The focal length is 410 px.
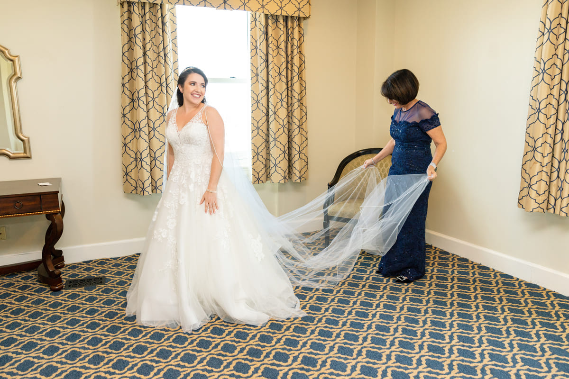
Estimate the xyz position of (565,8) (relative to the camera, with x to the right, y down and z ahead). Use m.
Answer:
(1.97, -1.27, 2.88)

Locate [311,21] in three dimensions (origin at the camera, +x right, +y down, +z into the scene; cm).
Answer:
(31, -193, 470)

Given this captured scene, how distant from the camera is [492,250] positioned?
3758 millimetres

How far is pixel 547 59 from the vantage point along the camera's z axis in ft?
9.75

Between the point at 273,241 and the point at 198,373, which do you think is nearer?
the point at 198,373

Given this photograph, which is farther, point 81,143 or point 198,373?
point 81,143

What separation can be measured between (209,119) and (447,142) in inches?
101

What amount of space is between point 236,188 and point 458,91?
8.13 ft

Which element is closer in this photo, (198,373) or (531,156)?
(198,373)

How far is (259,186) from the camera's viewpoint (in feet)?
15.9

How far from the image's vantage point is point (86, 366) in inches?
90.0

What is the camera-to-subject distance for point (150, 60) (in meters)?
3.88

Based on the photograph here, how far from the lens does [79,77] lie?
385 cm

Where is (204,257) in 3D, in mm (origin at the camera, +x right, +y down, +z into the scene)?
(-541, 461, 2764)

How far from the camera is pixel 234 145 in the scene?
4.65 meters

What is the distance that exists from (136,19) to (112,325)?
271cm

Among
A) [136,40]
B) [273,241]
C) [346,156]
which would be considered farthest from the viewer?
[346,156]

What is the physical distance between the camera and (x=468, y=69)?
388 centimetres

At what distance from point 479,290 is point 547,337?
2.45ft

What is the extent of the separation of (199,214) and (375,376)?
1475 millimetres

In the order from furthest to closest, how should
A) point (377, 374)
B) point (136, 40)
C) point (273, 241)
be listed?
1. point (136, 40)
2. point (273, 241)
3. point (377, 374)

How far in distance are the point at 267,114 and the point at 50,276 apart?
8.56 feet

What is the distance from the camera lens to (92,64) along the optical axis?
12.7 feet
